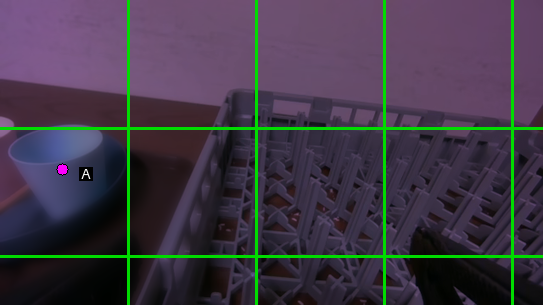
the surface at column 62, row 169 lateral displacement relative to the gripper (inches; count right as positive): -7.4
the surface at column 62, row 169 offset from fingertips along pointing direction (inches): 5.6
